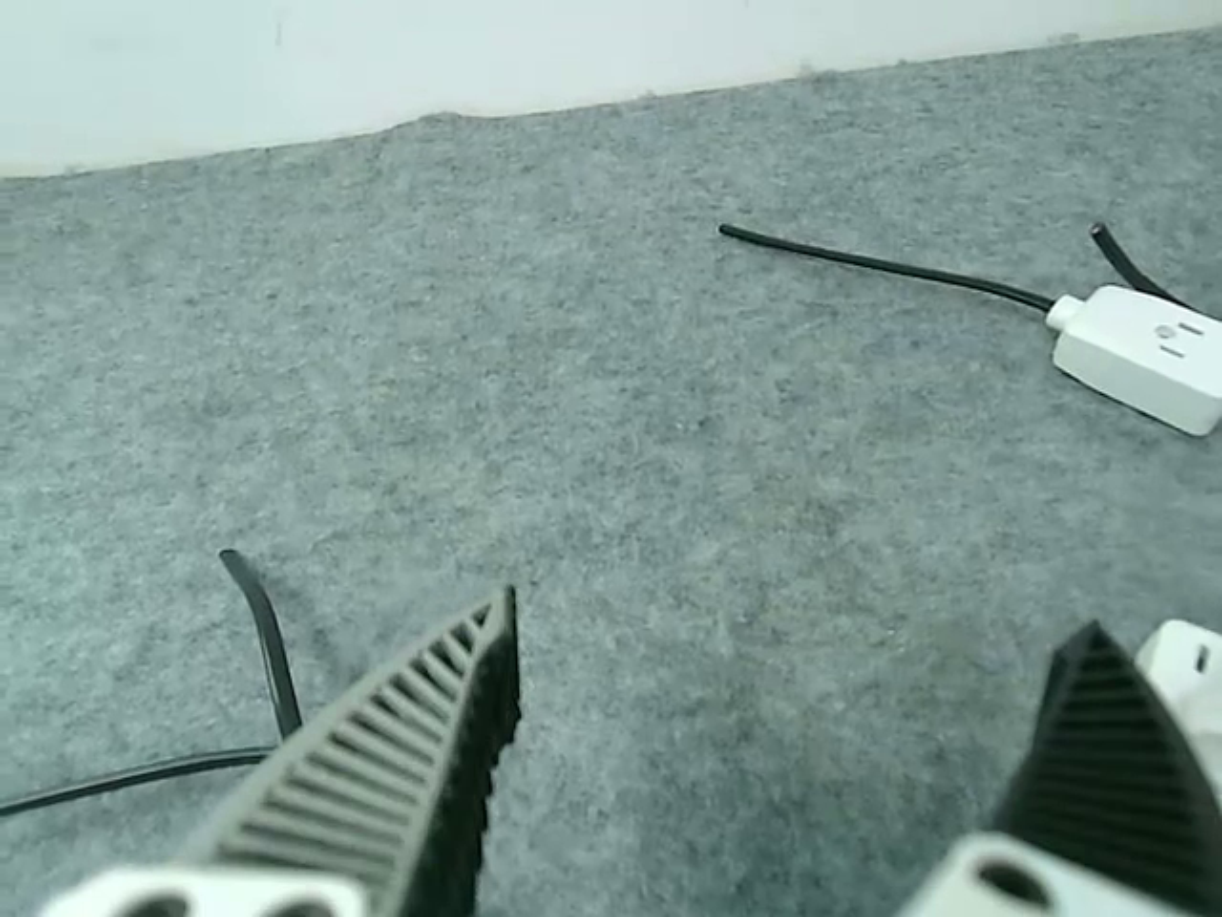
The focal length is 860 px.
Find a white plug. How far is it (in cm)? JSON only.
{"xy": [1131, 344], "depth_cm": 26.1}
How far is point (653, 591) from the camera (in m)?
0.245
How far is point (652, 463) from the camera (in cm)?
27.5
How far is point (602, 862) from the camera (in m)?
0.199
